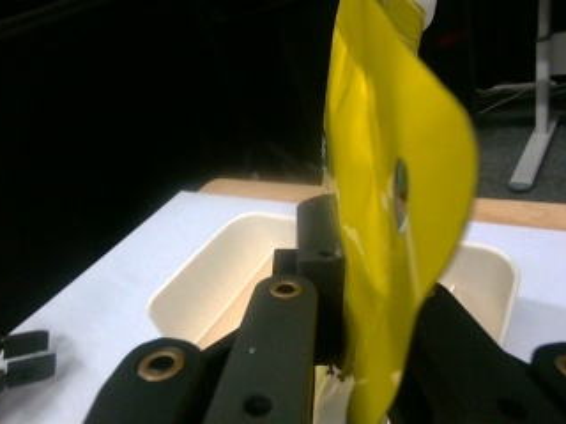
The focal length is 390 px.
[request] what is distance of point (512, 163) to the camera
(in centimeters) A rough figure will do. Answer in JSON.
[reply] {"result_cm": 150}
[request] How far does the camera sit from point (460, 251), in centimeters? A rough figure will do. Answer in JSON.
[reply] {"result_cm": 24}
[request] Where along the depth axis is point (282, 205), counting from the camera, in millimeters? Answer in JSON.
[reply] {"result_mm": 528}
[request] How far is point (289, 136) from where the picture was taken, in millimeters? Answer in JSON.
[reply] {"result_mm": 1616}
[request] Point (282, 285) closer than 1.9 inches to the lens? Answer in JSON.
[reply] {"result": false}
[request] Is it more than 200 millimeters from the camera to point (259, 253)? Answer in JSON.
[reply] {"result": true}
